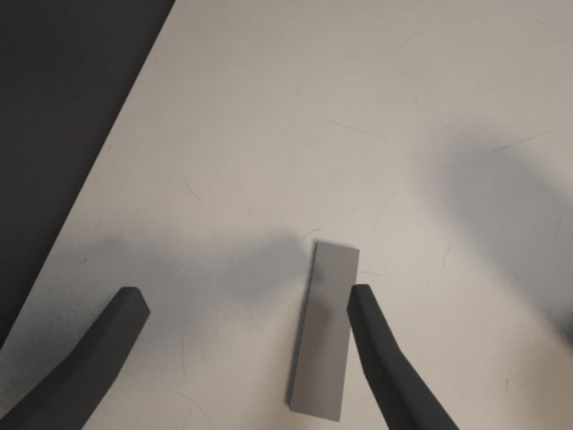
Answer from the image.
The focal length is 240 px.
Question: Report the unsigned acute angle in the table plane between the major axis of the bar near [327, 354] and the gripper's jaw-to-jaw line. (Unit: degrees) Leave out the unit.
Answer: 78

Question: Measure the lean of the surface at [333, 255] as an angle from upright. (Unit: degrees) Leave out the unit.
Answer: 90

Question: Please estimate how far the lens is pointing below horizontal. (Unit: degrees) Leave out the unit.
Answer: 74

